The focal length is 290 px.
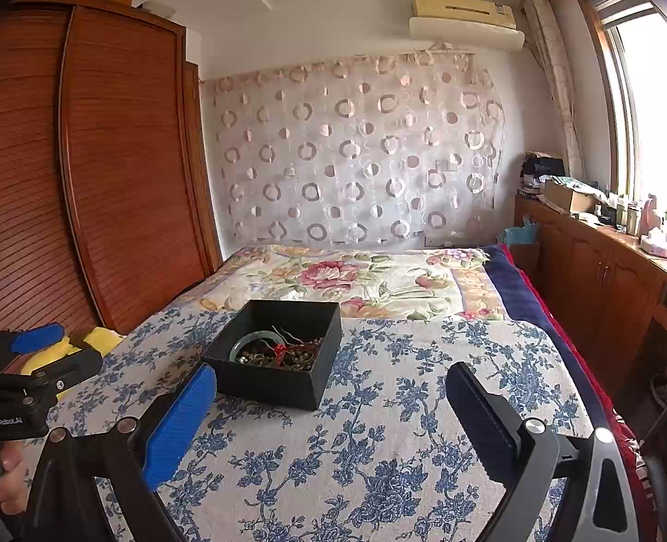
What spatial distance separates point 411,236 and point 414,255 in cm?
80.5

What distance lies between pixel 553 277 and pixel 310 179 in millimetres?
1841

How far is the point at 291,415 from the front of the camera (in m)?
0.261

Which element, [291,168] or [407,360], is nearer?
[407,360]

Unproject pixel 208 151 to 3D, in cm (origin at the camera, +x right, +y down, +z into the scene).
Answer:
(-106.0, -103.3, 212.6)

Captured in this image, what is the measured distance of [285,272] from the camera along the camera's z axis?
4.507 ft

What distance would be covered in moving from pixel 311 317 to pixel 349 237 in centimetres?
191.1

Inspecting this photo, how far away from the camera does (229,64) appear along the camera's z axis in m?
1.823

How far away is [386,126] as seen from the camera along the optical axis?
1.862m

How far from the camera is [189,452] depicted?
213mm

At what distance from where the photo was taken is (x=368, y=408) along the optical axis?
0.858 ft

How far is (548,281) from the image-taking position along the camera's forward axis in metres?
1.413

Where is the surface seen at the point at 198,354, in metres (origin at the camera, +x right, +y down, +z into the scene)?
(-0.194, 0.117, 0.365)

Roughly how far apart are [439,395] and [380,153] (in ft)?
6.479

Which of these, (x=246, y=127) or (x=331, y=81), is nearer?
(x=331, y=81)

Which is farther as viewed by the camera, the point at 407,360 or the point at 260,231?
the point at 260,231

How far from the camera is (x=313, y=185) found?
212.5cm
